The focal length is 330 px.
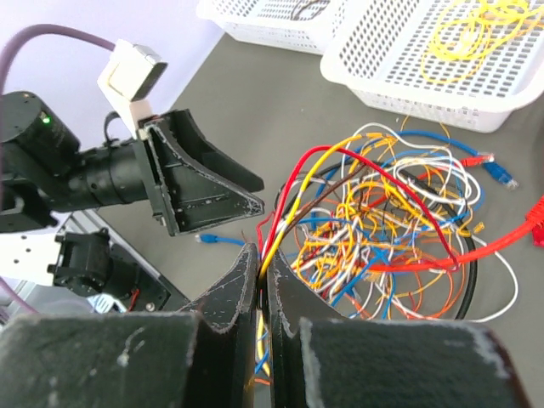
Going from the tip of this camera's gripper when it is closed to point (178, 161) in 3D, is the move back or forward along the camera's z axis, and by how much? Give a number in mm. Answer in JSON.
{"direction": "forward", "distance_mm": 127}

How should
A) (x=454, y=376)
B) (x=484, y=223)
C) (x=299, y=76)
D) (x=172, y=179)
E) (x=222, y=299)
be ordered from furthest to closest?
1. (x=299, y=76)
2. (x=484, y=223)
3. (x=172, y=179)
4. (x=222, y=299)
5. (x=454, y=376)

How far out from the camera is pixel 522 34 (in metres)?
0.458

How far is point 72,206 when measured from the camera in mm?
317

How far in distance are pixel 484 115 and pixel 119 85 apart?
382mm

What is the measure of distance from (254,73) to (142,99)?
17.58 inches

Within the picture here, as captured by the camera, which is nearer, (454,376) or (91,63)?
(454,376)

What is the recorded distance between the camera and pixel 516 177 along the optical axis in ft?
1.286

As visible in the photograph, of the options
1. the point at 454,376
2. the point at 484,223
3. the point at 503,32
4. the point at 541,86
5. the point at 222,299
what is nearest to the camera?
the point at 454,376

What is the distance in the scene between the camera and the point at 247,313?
0.078 m

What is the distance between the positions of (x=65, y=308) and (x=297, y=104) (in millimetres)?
605

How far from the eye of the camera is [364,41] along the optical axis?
0.498 m

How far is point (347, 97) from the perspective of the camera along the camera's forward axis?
21.92 inches

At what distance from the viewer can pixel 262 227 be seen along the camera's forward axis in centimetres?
52.7

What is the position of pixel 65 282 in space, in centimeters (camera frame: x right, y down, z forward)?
(-29.8, 10.9, 47.5)

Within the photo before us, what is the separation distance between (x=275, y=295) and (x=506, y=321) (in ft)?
1.186

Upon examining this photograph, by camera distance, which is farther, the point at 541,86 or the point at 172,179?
the point at 541,86

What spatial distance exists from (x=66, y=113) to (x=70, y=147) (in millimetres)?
508

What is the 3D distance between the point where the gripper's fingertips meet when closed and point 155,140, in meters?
0.167

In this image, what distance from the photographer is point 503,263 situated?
363 mm

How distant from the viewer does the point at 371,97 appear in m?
0.478

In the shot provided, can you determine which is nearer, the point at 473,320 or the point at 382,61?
the point at 473,320

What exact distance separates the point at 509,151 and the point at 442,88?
133mm

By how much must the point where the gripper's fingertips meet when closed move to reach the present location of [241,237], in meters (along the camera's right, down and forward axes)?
(-0.045, 0.029, 0.388)

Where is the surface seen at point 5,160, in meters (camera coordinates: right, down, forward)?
(-0.209, -0.037, 0.259)

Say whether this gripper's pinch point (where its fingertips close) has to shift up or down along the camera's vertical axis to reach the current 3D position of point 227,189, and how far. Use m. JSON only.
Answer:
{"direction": "up", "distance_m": 0.035}

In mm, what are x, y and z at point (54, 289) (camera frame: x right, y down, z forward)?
(-462, 176, 701)
